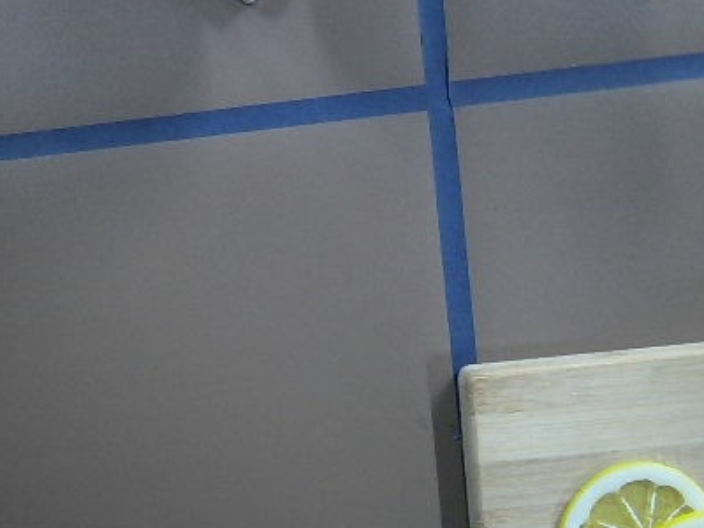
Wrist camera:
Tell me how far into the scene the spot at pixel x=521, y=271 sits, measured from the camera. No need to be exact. 13 in
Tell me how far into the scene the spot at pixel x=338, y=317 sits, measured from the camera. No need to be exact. 13 in
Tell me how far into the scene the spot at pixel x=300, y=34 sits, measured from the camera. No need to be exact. 13 in
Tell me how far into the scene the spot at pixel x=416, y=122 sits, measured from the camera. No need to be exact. 13 in
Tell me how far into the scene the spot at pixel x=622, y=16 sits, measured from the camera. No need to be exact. 13 in
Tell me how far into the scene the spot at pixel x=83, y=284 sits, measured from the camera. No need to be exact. 13 in
